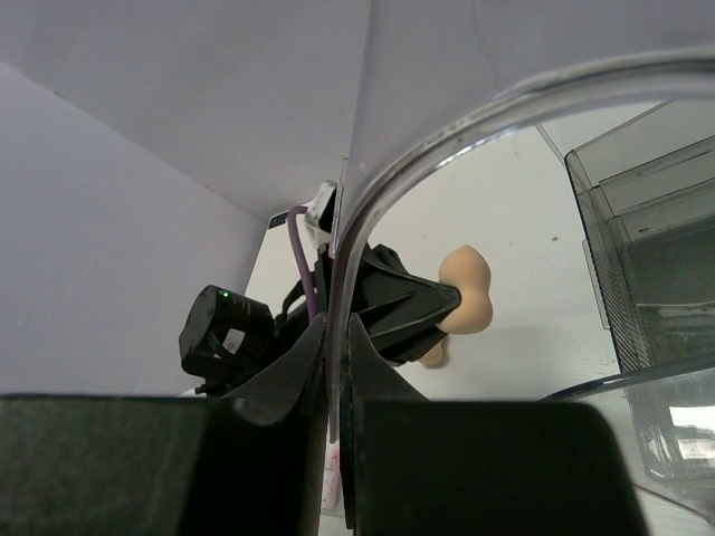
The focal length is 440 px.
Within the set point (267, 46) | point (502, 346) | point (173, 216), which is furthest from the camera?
point (173, 216)

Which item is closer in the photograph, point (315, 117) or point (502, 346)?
point (502, 346)

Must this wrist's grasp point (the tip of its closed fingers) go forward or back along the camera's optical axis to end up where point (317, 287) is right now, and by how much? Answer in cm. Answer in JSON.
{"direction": "forward", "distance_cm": 18.4}

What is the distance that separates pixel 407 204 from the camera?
734 mm

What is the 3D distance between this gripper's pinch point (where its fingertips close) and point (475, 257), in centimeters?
14.9

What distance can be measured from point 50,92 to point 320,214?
2.581 feet

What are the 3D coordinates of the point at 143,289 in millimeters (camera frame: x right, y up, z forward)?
(-443, -31, 901)

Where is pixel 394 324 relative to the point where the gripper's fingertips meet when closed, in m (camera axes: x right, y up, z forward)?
(0.031, -0.017, 0.147)

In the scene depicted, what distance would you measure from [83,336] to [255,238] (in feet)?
1.458

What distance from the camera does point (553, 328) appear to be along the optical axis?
461 mm

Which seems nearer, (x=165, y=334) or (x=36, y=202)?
(x=36, y=202)

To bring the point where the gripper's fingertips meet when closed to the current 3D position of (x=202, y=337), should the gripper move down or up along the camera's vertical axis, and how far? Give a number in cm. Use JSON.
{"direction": "down", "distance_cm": 3.1}

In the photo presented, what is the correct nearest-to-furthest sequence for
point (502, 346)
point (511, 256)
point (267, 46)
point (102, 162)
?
point (502, 346)
point (511, 256)
point (267, 46)
point (102, 162)

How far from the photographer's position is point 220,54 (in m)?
0.670

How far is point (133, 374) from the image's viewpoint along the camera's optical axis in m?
0.863

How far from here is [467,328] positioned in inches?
10.84

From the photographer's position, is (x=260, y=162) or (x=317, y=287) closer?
(x=317, y=287)

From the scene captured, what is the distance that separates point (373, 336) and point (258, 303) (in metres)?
0.114

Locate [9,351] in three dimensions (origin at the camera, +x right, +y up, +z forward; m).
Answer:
(-0.590, -0.130, 0.732)

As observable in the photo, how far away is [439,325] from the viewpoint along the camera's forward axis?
0.933 feet

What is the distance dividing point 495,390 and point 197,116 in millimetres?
704

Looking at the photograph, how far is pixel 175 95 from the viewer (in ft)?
2.547

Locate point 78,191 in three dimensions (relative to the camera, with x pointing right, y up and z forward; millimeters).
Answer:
(-541, 161, 840)

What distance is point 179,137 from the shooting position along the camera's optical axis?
2.904 ft

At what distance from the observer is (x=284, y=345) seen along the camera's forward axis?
362 mm

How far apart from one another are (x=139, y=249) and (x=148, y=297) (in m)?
0.102

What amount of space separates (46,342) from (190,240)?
0.344 meters
